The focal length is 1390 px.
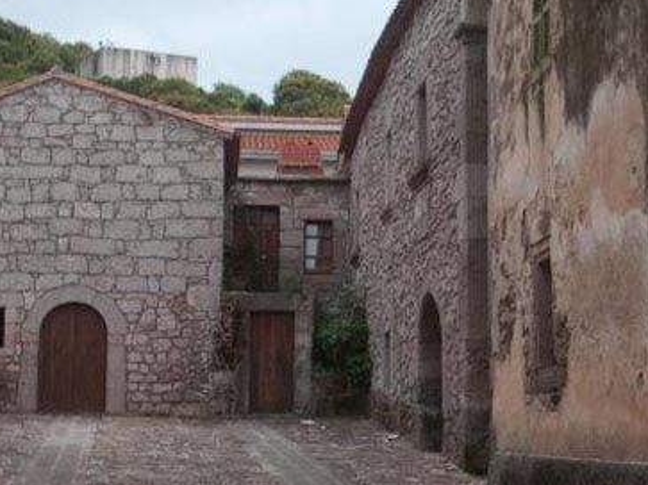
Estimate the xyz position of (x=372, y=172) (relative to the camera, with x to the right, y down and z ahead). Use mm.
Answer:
(781, -1140, 22483)

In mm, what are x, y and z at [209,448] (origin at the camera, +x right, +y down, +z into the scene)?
(-1341, 2430, 16557)

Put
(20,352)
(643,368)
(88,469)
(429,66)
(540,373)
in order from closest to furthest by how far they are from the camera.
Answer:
1. (643,368)
2. (540,373)
3. (88,469)
4. (429,66)
5. (20,352)

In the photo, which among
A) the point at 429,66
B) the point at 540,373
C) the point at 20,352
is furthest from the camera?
the point at 20,352

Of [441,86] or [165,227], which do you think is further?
[165,227]

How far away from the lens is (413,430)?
16.9 m

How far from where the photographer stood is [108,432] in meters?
18.5

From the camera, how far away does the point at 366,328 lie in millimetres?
23882

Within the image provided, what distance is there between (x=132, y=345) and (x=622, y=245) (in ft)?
50.9

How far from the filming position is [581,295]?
982 cm

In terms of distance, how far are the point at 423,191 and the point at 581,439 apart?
7.27 meters

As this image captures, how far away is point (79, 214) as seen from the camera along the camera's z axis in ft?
77.5

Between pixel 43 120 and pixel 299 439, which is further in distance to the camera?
pixel 43 120

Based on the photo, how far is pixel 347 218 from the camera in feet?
89.2

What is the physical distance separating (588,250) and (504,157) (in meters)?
2.84

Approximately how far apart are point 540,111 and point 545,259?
1.20m

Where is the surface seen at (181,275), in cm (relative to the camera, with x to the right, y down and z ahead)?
(-240, 55, 2363)

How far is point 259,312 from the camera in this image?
25.2 meters

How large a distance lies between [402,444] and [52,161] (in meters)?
9.51

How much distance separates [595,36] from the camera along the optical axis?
31.4 feet

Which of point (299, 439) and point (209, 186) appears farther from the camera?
point (209, 186)

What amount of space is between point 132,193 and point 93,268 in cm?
142

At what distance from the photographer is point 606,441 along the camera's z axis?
9.14 meters
